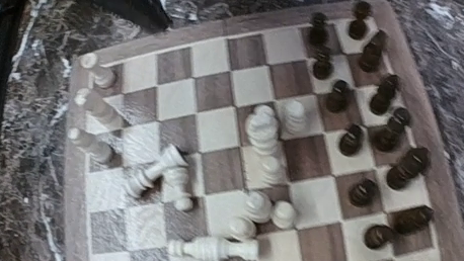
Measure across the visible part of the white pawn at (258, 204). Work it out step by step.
Actual span ≈ 1.9 cm
Opposite edges: (258, 191), (258, 222)
Span in the image = 222 - 191 = 31 px
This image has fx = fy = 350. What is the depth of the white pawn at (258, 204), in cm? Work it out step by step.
Depth = focal length * actual span / span in the image = 350 * 1.9 / 31 = 21.5 cm
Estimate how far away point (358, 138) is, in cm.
20.7
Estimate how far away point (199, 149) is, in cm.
24.1
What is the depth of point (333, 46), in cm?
25.5
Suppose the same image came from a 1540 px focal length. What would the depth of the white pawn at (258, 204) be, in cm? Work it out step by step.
Depth = focal length * actual span / span in the image = 1540 * 1.9 / 31 = 94.4 cm
